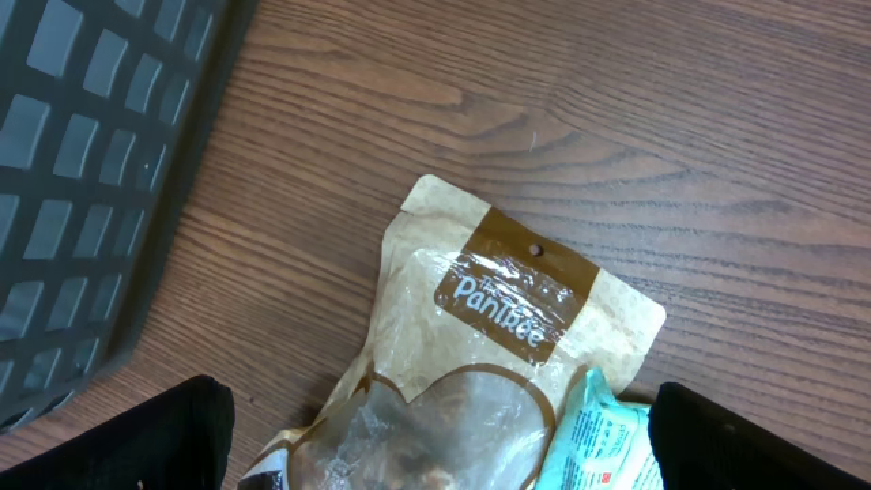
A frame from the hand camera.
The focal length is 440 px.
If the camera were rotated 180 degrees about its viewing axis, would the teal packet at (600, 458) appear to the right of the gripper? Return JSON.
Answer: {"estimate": "no"}
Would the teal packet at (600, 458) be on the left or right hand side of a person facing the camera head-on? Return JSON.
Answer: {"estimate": "left"}
